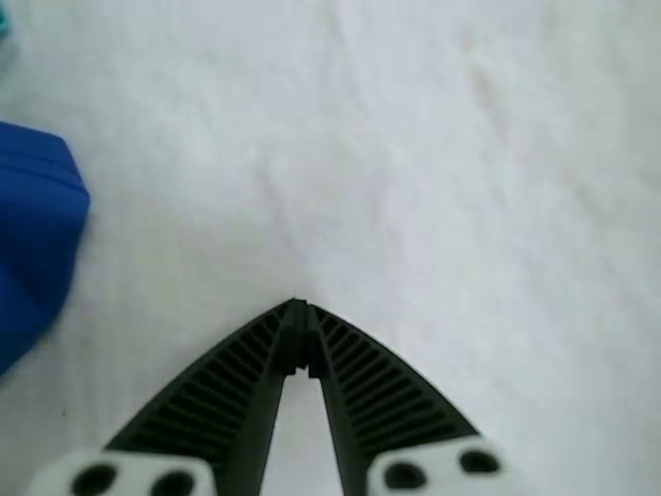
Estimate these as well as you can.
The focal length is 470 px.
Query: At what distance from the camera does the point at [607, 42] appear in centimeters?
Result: It's roughly 11.0 centimeters from the lens.
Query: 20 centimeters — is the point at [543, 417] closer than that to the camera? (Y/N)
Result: Y.
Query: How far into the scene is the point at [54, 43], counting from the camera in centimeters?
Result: It's about 11.5 centimeters away.
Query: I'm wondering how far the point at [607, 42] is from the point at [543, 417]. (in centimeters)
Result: I'd say 9.6 centimeters.
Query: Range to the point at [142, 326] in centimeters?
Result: I'd estimate 12.7 centimeters.
